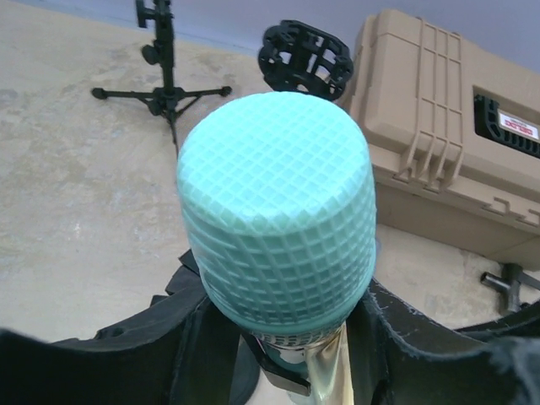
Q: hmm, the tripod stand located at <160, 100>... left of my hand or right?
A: Easy: left.
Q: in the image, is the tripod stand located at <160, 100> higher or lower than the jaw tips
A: In the image, the tripod stand located at <160, 100> appears higher than the jaw tips.
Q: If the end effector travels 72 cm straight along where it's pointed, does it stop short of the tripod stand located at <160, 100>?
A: no
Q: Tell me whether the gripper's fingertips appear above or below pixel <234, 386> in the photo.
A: The gripper's fingertips appear above pixel <234, 386> in the photo.
